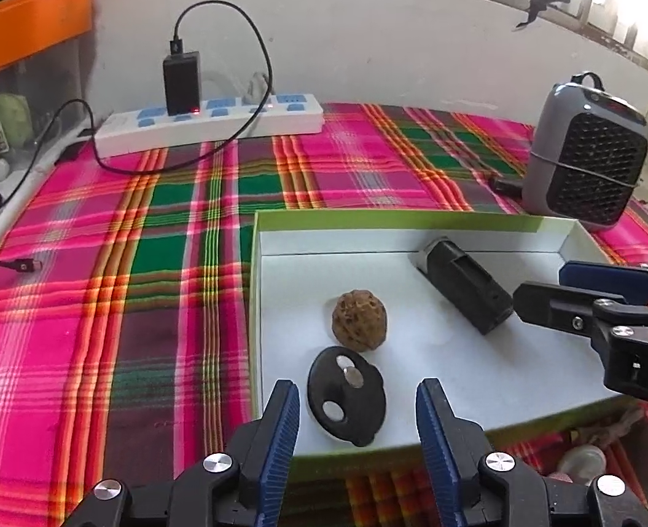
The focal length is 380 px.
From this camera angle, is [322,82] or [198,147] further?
[322,82]

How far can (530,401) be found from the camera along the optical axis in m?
0.17

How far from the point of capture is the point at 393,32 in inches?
18.69

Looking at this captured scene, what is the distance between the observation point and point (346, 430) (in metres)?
0.14

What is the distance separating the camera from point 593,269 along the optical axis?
155mm

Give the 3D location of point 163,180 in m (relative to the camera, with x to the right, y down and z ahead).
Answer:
(-0.145, -0.076, 0.316)

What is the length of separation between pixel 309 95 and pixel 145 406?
1.276ft

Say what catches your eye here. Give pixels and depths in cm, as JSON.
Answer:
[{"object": "black oval fob", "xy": [346, 403], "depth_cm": 14.8}, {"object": "brown walnut", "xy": [358, 320], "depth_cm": 17.6}]

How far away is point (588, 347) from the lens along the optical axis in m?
0.20

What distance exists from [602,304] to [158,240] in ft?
0.85

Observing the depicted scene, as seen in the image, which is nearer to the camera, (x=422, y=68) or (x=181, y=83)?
(x=181, y=83)

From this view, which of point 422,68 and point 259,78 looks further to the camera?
point 422,68

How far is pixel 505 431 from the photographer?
0.13 metres

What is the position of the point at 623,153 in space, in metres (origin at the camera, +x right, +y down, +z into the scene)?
(0.255, -0.103, 0.242)

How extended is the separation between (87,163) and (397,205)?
32.7 cm

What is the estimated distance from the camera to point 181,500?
6.4 cm

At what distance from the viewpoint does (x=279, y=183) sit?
1.023ft

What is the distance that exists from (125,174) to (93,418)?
0.25 m
